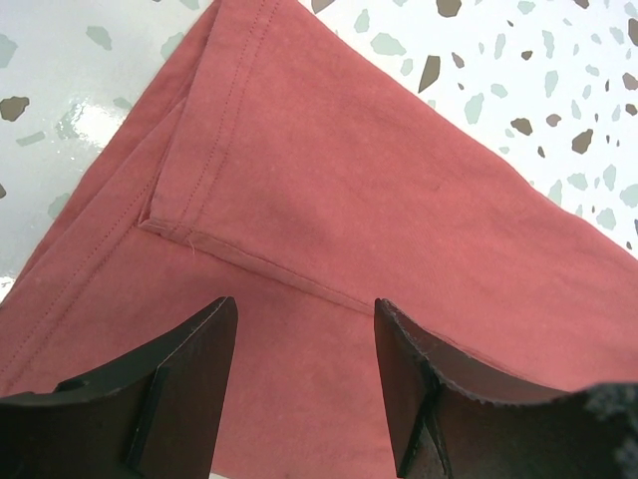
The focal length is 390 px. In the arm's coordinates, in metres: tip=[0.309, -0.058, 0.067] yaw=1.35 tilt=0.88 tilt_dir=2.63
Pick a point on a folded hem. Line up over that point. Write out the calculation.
Folded hem: at (249, 264)
Where the gripper would land: (271, 288)
Gap right in the image ≈ -0.012 m
Gap up in the image ≈ 0.013 m
Image right, in the arm's axes = (cos(yaw), sin(yaw)) = (cos(1.35), sin(1.35)) = (0.219, 0.976)
Image up, in the arm's axes = (-sin(yaw), cos(yaw)) = (-0.976, 0.219)
Move = gap right × image right + gap up × image up = -0.012 × (0.219, 0.976) + 0.013 × (-0.976, 0.219) = (-0.015, -0.009) m
Target = tip + move = (0.309, -0.058) + (-0.015, -0.009) = (0.294, -0.067) m
Distance to move = √((-0.015)² + (-0.009)²) = 0.017 m
Lined up before moving (within 0.02 m)? 0.017 < 0.02, so yes
